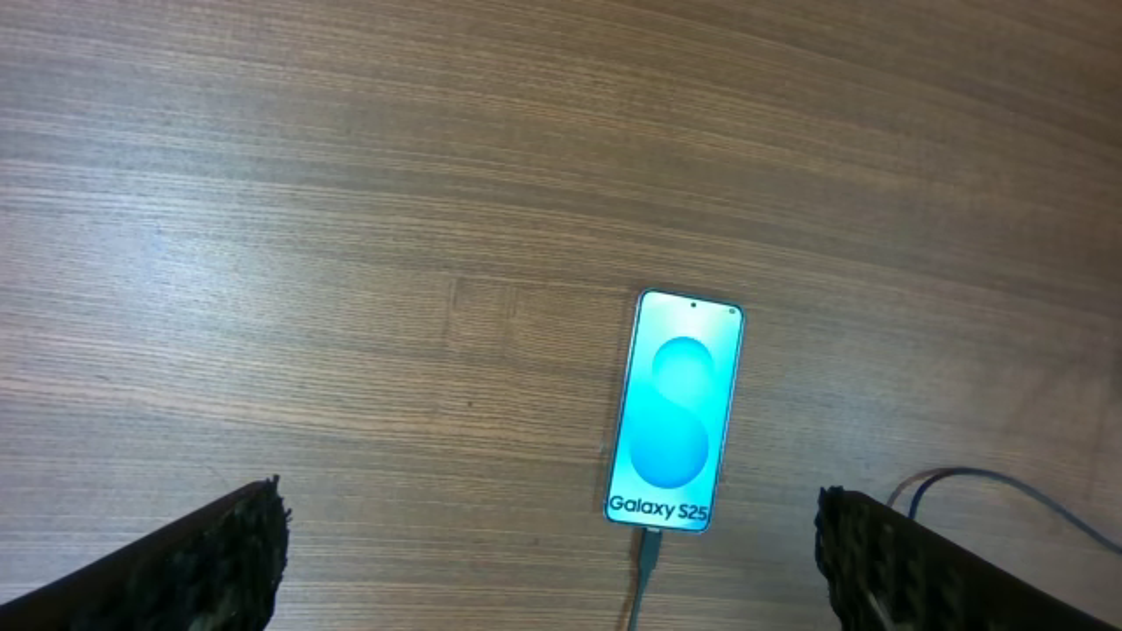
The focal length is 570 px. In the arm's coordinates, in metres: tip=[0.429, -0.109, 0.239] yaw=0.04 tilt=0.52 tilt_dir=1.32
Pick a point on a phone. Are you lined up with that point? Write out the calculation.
Phone: at (679, 379)
Going straight down, the gripper lands at: (492, 387)
Error right in the image ≈ 0.115 m
Error up in the image ≈ 0.005 m
Image right, in the arm's axes = (cos(yaw), sin(yaw)) = (cos(0.04), sin(0.04)) = (0.999, 0.040)
Image up, in the arm's axes = (-sin(yaw), cos(yaw)) = (-0.040, 0.999)
Move = error right × image right + error up × image up = 0.115 × (0.999, 0.040) + 0.005 × (-0.040, 0.999) = (0.115, 0.010) m
New position = tip + move = (0.429, -0.109) + (0.115, 0.010) = (0.544, -0.099) m
Distance to move = √(0.115² + 0.010²) = 0.115 m
Lined up (within 0.02 m)? 0.115 ≥ 0.02, so no
